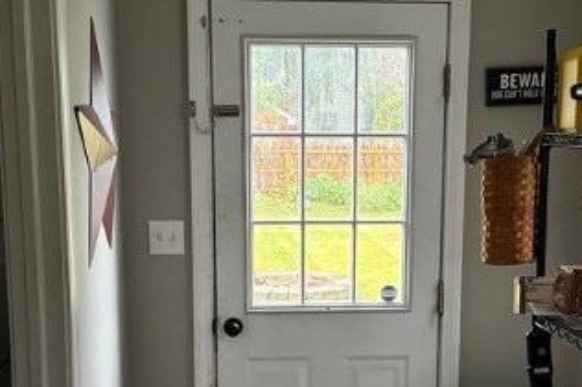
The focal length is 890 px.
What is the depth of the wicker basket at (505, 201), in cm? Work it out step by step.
Endpoints: (509, 149), (509, 267)
Actual size ≈ 27.6 cm
Size in pixels = 267 − 149 = 118 px
Distance = focal length × actual size ÷ size in pixels = 890 × 27.6 ÷ 118 = 208.2 cm
